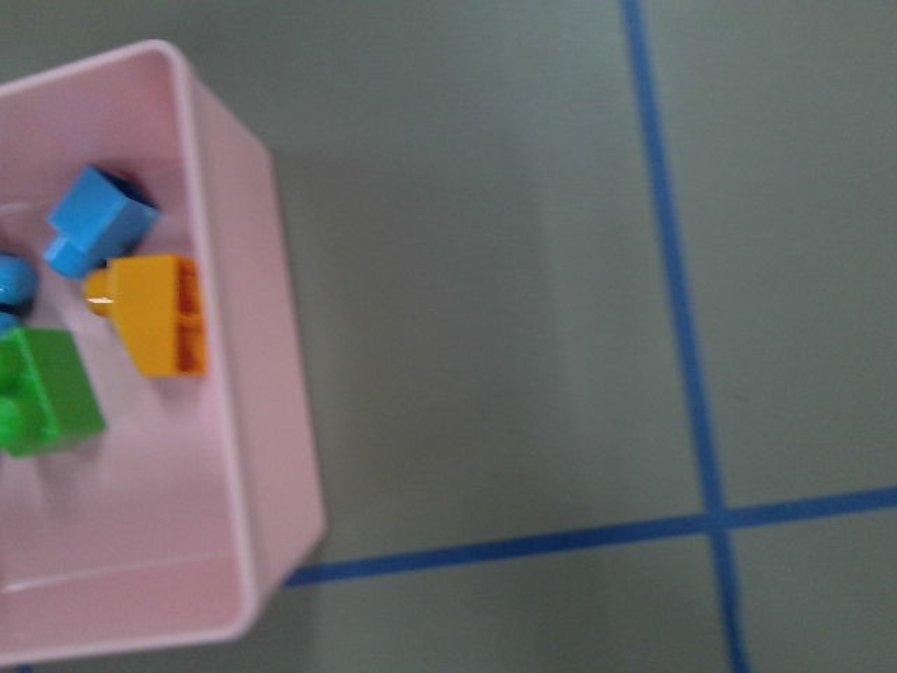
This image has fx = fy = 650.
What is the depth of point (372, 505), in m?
0.344
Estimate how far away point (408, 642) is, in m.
0.338
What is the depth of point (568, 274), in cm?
33.1
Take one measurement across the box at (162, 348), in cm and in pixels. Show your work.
Actual size: about 23.6 cm
Edge pixels: (162, 42), (162, 645)
Size in pixels = 645 - 42 = 603 px
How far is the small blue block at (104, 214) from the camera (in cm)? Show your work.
Actual size: about 6.0 cm
Edge pixels: (60, 272), (129, 183)
Size in pixels = sqrt((129 - 60)^2 + (272 - 183)^2) = 113 px
Depth = focal length * actual size / size in pixels = 650 * 6.0 / 113 = 34.5 cm
